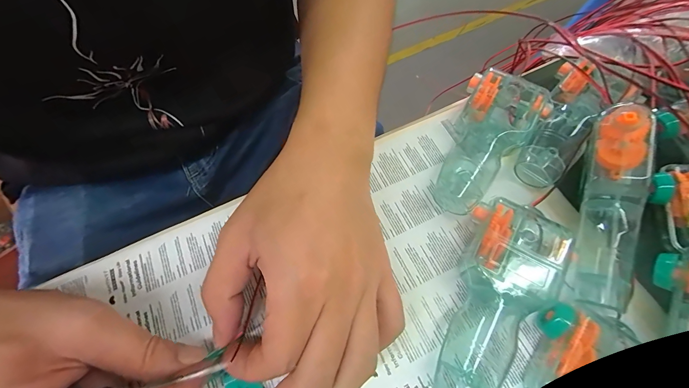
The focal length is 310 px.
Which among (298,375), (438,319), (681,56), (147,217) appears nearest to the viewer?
(298,375)

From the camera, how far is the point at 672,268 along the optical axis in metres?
0.176

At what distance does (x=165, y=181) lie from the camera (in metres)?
0.329

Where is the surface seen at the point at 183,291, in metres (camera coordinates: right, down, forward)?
(-0.102, 0.062, 0.199)

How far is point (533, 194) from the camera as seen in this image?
0.753 feet

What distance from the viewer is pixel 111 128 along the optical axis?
0.285 meters

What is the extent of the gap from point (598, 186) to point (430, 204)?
101 mm

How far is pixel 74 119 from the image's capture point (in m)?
0.270

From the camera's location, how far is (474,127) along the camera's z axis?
0.232 metres

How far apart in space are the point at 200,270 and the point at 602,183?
0.847ft

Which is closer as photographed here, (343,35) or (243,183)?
(343,35)

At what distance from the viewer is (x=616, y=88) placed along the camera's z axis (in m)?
0.233

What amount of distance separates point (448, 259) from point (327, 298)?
0.100 metres

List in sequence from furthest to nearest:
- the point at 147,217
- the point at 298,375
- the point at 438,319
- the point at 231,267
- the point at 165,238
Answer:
the point at 147,217 → the point at 165,238 → the point at 438,319 → the point at 231,267 → the point at 298,375

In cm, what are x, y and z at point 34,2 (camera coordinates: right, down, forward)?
(-24.4, -15.1, 24.8)

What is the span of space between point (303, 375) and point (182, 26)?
0.341m

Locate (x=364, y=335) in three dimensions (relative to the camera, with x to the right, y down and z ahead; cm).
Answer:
(1.0, 6.9, 15.4)

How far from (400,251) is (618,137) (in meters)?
0.147

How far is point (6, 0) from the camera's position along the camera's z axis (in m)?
0.239

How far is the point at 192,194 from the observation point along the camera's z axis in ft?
1.090

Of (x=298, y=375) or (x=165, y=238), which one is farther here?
(x=165, y=238)

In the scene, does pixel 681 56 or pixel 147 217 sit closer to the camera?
pixel 681 56

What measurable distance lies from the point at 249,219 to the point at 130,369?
0.090 meters
